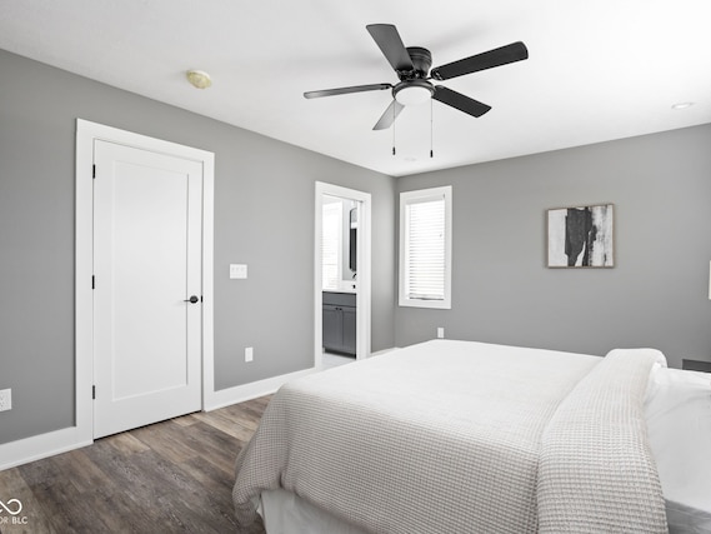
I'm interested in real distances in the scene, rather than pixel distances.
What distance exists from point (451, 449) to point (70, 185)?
2.79m

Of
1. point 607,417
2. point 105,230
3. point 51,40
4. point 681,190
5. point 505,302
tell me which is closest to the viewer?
point 607,417

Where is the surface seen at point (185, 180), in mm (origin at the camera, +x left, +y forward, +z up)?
(1342, 3228, 684)

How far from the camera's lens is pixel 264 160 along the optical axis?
3.81 m

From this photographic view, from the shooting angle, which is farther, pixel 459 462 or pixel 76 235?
pixel 76 235

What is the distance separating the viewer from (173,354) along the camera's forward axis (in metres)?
3.16

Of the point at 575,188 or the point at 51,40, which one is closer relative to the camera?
the point at 51,40

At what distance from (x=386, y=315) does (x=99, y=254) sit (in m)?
3.39

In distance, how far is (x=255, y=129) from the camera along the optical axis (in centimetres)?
366

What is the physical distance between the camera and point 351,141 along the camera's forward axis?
3.95 m

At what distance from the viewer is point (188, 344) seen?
3247mm

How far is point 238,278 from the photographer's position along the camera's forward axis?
358cm

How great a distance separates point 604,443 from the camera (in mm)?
1053

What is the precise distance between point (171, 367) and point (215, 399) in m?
0.48

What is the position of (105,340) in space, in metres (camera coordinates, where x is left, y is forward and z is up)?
(1.71, 2.82, -0.51)

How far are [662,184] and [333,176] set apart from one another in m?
3.18

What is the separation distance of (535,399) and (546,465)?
1.87 feet

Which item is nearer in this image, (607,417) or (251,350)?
(607,417)

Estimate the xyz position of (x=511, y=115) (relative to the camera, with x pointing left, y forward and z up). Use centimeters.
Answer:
(-127, 321, 123)

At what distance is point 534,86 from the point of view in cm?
271

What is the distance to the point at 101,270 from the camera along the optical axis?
2.79 metres

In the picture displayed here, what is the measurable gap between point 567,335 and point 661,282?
952 mm

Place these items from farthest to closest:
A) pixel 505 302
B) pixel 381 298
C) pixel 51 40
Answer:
pixel 381 298, pixel 505 302, pixel 51 40
